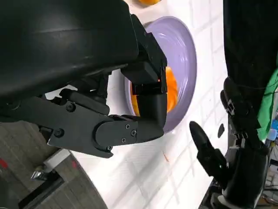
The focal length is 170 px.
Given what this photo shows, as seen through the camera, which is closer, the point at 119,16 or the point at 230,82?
the point at 119,16

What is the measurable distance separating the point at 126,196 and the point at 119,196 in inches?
0.77

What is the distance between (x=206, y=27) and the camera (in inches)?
17.03

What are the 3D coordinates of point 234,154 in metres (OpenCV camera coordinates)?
(0.136, 0.072, 0.247)

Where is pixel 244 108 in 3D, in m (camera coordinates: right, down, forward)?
(0.144, 0.005, 0.238)

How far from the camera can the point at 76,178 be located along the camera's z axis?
1.051 meters

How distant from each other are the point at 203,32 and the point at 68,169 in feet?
3.288

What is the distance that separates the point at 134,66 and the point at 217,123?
1.911 ft

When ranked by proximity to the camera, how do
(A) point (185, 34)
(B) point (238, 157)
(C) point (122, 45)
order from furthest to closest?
(A) point (185, 34) → (B) point (238, 157) → (C) point (122, 45)

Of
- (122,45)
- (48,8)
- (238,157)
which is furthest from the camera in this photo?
(238,157)

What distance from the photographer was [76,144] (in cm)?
8.0

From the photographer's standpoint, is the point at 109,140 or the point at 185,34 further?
the point at 185,34

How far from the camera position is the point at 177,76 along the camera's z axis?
34.9 centimetres

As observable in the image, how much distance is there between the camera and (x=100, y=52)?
2.55 inches

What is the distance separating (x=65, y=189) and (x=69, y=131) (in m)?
1.137

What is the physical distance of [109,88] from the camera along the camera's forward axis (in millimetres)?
244

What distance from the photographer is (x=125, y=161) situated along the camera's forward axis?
0.303 meters

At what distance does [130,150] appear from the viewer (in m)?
0.308

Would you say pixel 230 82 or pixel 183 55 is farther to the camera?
pixel 183 55

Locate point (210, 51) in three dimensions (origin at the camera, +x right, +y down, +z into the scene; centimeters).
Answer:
(19.4, -15.1, 47.5)

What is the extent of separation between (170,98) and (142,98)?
17.2 centimetres

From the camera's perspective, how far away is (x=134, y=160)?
1.060 ft

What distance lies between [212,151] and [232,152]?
0.029 meters
